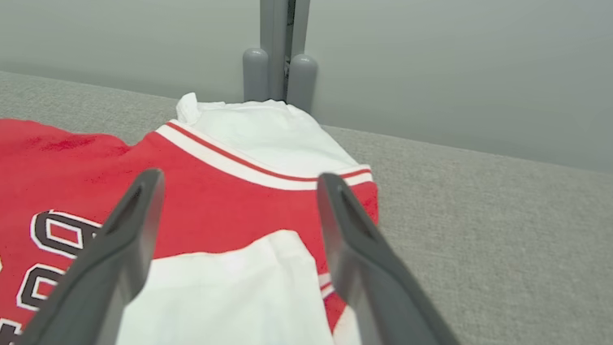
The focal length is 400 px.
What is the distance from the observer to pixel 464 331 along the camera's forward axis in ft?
0.698

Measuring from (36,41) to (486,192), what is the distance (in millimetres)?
703

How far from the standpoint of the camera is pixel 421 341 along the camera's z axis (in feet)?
0.228

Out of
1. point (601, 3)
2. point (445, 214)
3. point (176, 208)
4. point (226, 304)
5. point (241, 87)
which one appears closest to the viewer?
point (226, 304)

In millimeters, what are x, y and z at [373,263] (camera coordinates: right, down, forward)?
(13, 18, 82)

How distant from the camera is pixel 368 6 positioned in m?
0.491

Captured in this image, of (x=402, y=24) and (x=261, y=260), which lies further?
(x=402, y=24)

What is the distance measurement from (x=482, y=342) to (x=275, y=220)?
0.401ft

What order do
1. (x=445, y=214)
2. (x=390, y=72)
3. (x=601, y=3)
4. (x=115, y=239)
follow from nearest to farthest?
(x=115, y=239), (x=445, y=214), (x=601, y=3), (x=390, y=72)

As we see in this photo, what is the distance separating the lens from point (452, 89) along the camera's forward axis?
1.860 feet

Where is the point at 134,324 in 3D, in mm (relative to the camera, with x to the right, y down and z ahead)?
(-83, 74, 184)

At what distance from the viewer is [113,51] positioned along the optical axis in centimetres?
60.3

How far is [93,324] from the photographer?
0.202 feet

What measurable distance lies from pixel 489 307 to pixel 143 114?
26.6cm

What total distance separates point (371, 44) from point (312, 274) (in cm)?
40.2

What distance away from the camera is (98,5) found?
0.538 meters

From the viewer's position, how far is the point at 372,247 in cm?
8.6

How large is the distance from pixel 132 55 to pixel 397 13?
1.325ft

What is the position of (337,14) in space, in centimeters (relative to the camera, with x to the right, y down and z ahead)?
(3.8, -19.9, 50.5)

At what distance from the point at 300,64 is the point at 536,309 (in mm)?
433

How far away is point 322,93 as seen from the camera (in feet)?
2.002

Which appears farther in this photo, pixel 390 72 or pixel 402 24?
pixel 390 72

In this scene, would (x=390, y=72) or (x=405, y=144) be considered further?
(x=390, y=72)
